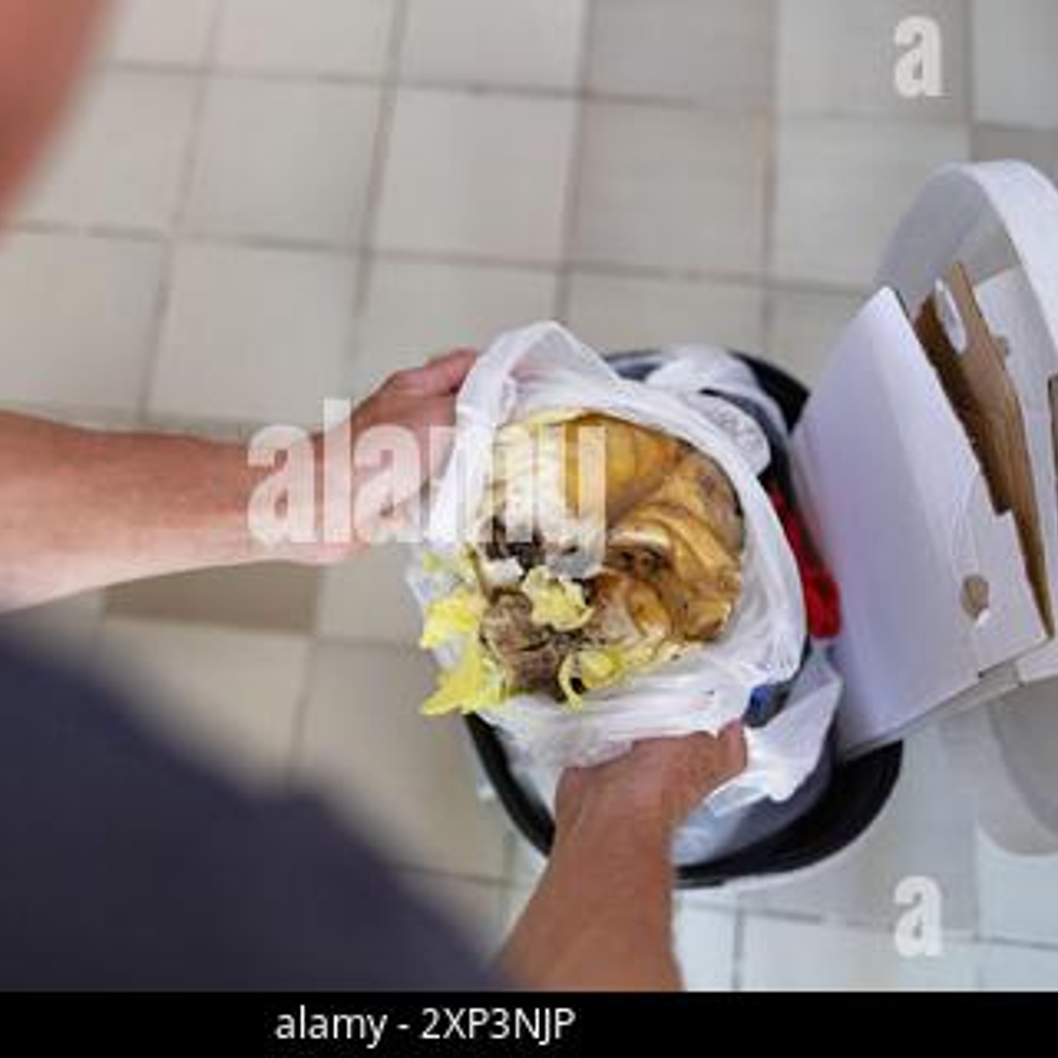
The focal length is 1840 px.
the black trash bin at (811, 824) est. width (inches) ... 11.4
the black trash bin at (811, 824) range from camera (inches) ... 40.5
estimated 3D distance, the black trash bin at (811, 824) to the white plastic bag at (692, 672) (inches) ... 6.2
